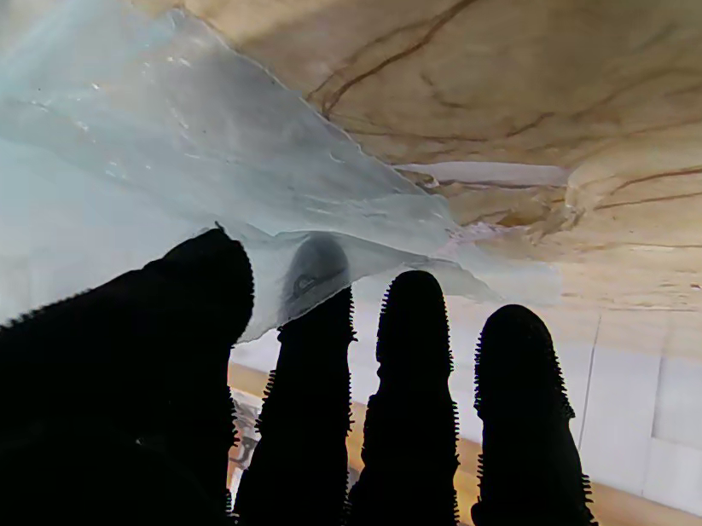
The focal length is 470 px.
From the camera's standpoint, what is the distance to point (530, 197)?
0.403ft

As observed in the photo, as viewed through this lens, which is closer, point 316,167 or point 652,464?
point 316,167

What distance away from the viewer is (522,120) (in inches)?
3.50

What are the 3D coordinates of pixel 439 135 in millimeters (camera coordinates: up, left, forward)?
(26, -18, 101)

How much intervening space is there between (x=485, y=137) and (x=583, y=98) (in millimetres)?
21

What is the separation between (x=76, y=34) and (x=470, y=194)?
9.8cm

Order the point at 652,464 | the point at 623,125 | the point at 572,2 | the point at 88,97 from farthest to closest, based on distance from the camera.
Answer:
the point at 652,464 → the point at 88,97 → the point at 623,125 → the point at 572,2

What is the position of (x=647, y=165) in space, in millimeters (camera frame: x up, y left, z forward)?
(18, -56, 97)

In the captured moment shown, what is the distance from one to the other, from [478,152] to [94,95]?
0.090m

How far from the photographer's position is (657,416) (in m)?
0.417

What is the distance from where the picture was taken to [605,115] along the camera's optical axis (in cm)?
8.3

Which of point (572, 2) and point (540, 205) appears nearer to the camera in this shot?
point (572, 2)

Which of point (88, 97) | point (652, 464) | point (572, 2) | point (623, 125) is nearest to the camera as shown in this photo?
point (572, 2)

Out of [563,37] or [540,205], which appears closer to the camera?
[563,37]

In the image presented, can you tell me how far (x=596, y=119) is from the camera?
0.278 feet

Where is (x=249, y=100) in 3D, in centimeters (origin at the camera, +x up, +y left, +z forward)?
(3.4, 2.2, 9.7)

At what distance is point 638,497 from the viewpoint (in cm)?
40.7

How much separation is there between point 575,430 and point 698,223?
387 mm

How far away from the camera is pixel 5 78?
0.103 meters

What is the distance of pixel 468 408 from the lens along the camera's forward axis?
20.28 inches

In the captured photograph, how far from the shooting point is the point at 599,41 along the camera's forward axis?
6.6 centimetres

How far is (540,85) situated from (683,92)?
0.019m

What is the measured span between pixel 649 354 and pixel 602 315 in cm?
18.4
